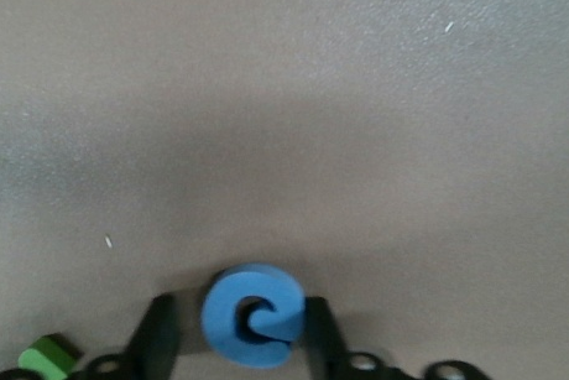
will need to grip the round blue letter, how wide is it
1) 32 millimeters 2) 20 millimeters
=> 1
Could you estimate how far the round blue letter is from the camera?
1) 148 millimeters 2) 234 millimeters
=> 1
